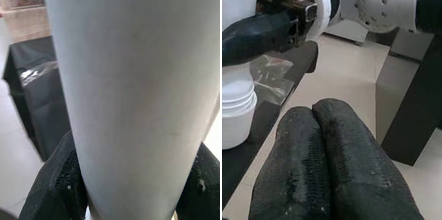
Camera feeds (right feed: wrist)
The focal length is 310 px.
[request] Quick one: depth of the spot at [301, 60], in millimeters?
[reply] 471 mm
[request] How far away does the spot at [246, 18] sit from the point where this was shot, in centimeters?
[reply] 19.9 cm
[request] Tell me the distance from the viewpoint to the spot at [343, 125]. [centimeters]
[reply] 7.6 cm
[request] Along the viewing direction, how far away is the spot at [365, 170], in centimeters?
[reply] 6.4 cm
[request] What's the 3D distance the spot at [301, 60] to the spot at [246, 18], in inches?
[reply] 10.7 in
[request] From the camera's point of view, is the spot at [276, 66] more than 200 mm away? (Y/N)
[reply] Y
